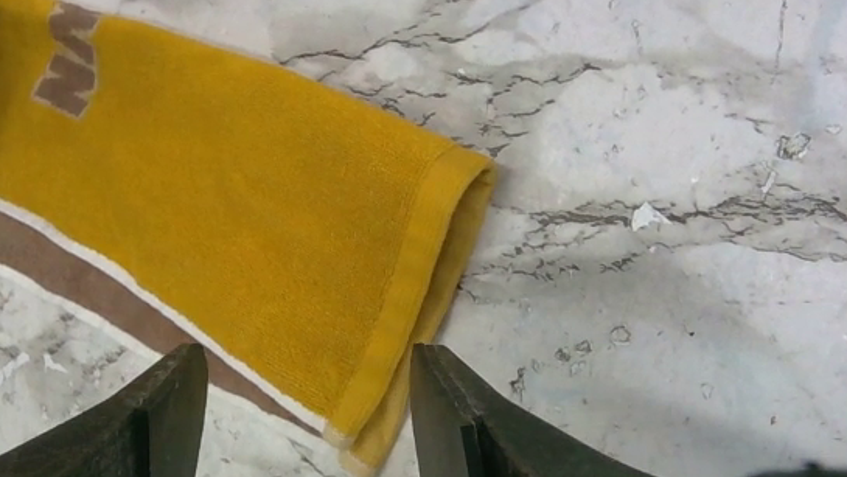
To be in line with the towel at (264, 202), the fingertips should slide 0.9 inches to the left.
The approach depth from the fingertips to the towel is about 4.3 inches.
